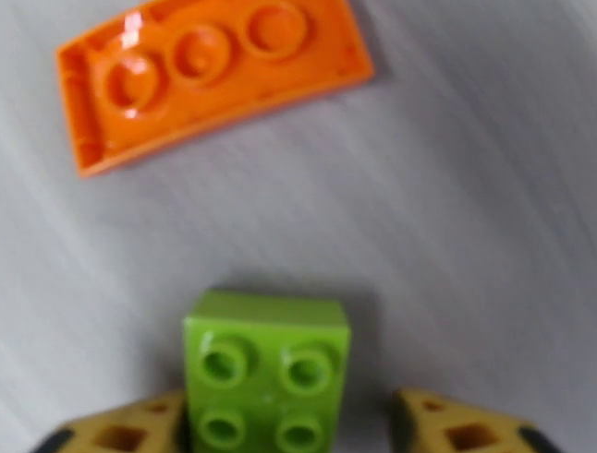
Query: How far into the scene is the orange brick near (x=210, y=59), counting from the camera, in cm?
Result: 7.3 cm
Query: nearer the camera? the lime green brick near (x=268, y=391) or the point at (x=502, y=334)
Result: The lime green brick near (x=268, y=391)
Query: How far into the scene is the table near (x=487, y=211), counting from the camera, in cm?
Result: 8.7 cm
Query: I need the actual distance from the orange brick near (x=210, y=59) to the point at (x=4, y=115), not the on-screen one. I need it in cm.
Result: 6.7 cm
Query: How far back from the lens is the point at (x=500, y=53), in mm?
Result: 82 mm
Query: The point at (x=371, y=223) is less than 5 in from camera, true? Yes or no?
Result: Yes
